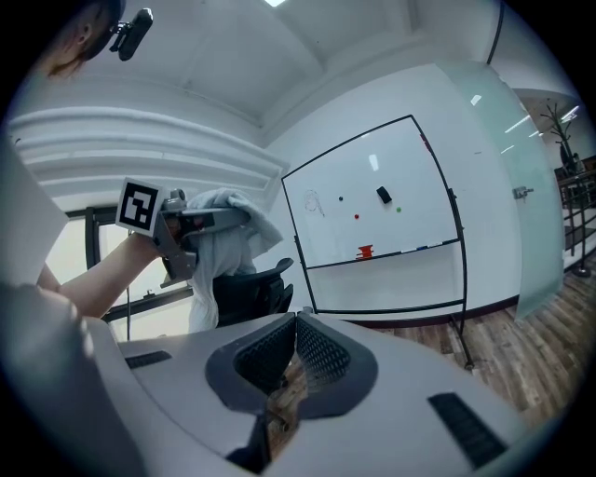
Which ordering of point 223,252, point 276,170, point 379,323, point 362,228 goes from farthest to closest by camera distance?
point 276,170, point 379,323, point 362,228, point 223,252

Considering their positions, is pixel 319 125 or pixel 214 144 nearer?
pixel 214 144

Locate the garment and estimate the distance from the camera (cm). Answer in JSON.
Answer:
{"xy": [223, 253], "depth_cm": 21.7}

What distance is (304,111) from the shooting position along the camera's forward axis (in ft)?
4.709

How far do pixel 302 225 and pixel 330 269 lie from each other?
1.779ft

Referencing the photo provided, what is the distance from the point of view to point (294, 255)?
5.547 feet

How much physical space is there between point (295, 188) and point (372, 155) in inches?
27.08

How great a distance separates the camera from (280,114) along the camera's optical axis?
1.704 m

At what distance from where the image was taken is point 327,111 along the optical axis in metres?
1.254

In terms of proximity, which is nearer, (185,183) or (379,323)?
(185,183)

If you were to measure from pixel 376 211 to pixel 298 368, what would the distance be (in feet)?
4.707

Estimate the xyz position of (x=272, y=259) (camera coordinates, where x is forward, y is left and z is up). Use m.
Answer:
(1.729, 0.322, -0.229)

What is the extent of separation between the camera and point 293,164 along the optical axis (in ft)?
5.193

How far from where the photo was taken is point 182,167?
1007mm

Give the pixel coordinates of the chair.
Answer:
[247, 291]

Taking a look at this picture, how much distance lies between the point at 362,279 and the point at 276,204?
1358mm

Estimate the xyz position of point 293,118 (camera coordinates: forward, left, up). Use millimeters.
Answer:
(1546, 60, 1643)

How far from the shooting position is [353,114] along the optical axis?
110.1cm

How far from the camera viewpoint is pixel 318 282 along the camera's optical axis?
1.521 meters
